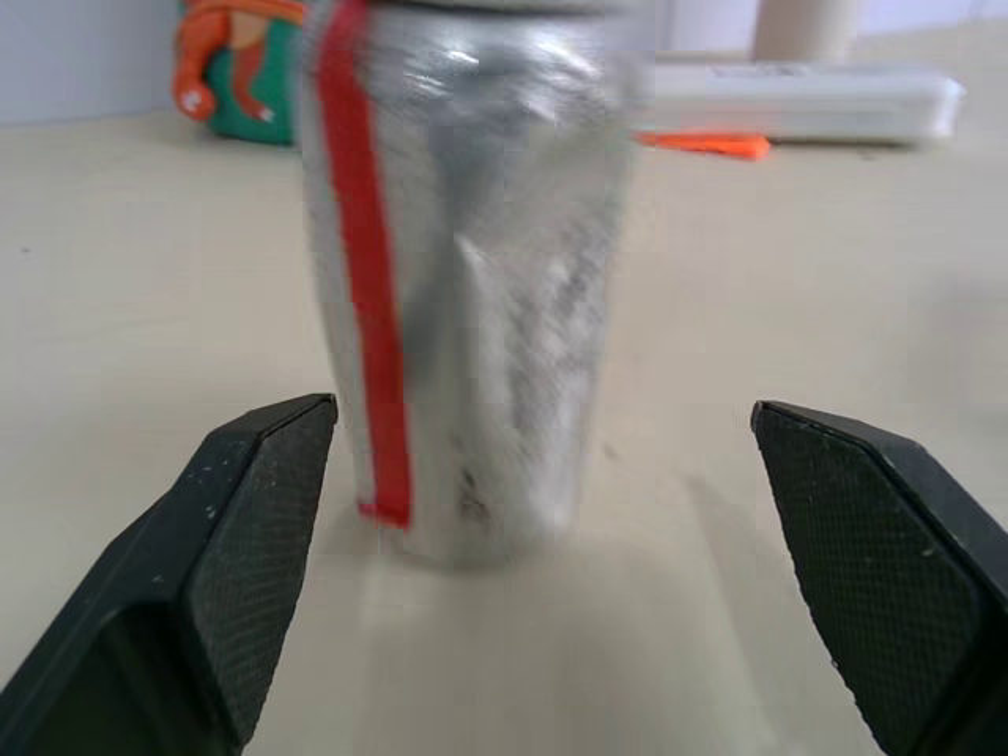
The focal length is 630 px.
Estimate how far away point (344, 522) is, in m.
0.134
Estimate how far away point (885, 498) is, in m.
0.069
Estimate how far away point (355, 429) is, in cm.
11.6
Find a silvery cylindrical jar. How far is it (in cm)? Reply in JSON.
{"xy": [466, 133], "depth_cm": 8.3}
